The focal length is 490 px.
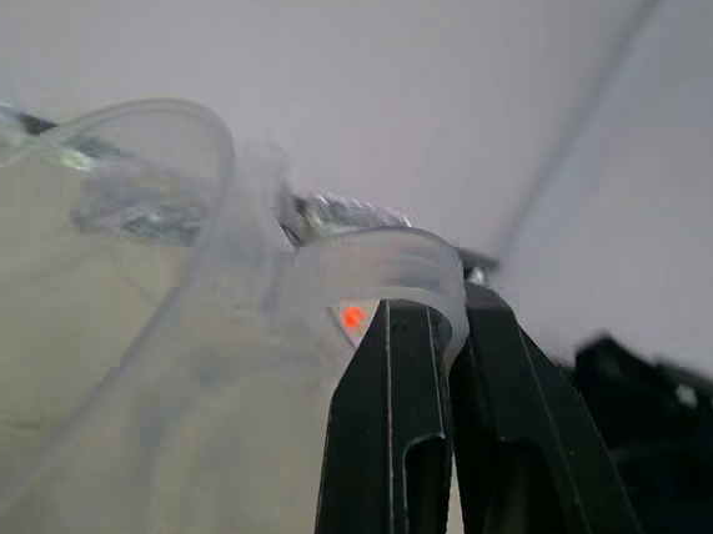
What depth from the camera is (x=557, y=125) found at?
2.756 ft

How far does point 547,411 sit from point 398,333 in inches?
0.86

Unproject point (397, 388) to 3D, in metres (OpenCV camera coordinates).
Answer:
(0.005, 0.015, 0.063)

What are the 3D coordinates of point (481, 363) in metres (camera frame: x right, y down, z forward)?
(0.017, 0.013, 0.068)

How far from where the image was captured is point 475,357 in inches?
2.72

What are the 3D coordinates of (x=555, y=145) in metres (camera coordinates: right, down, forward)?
(0.344, -0.211, 0.857)

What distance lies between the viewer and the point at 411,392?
0.205 ft

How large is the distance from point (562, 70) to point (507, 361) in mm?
869

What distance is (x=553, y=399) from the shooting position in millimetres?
64

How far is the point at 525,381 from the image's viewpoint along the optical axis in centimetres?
6.6

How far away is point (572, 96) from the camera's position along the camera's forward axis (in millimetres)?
823

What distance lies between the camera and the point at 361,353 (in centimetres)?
7.0

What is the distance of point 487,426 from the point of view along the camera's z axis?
0.062 metres

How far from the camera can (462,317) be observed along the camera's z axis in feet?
0.250

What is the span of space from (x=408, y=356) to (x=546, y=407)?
0.019m

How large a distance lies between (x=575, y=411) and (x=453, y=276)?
3.0cm
